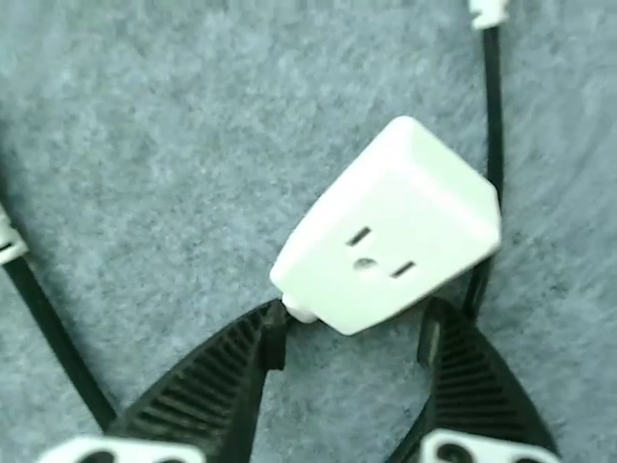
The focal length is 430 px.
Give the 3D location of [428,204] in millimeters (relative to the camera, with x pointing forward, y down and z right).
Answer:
(93, -6, 23)

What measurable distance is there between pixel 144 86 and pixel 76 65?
19 millimetres

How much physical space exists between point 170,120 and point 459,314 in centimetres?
9.8

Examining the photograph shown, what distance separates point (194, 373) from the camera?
3.72 inches

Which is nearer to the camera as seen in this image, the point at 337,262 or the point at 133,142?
the point at 337,262

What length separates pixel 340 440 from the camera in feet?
0.488

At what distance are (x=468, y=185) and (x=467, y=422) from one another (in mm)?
50

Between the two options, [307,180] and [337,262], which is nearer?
[337,262]

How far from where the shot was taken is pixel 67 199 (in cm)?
13.1

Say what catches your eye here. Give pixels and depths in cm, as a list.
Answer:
- socket block (386,232): 9.6 cm

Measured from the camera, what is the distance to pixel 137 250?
0.442ft

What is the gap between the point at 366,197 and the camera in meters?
0.093

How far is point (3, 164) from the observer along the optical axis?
128mm

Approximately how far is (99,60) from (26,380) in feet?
0.345

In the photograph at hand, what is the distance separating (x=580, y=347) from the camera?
0.145m

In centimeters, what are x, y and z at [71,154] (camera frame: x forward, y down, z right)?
(12.8, -2.3, -7.3)

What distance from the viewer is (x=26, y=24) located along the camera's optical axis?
118mm

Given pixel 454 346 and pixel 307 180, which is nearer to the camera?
pixel 454 346
